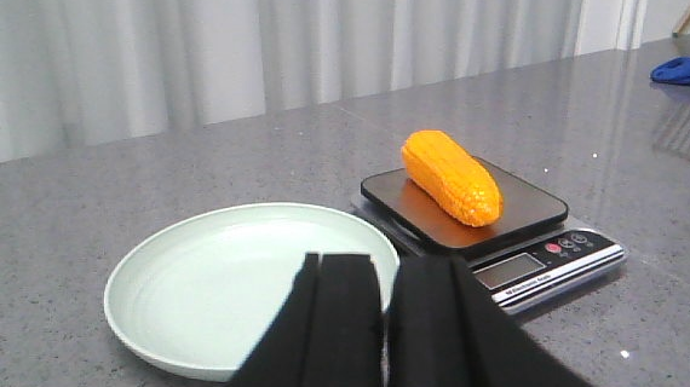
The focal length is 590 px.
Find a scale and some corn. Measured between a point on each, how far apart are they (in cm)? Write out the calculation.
Scale: pixel (539, 253), depth ~ 45.0 cm
Corn: pixel (440, 166), depth ~ 48.0 cm
Offset across the image ~ 9.8 cm
Depth offset = 48.0 - 45.0 = 3.0 cm
Distance = sqrt(offset across the image**2 + depth offset**2) = sqrt(9.8**2 + 3.0**2) = 10.2 cm
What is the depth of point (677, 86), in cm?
96.1
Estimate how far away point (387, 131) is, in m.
0.764
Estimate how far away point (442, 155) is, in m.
0.491
